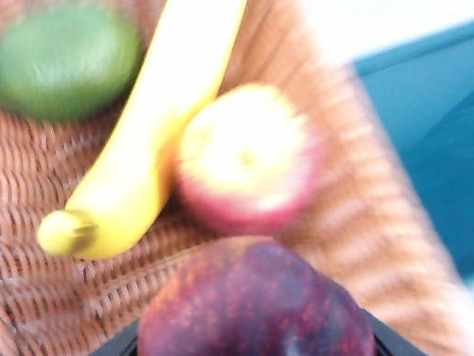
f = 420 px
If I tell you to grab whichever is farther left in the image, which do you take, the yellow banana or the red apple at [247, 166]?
the yellow banana
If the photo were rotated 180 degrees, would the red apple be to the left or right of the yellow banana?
left
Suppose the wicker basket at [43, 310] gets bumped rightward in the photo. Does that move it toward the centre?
yes
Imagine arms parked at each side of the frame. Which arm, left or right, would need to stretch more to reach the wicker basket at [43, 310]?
right
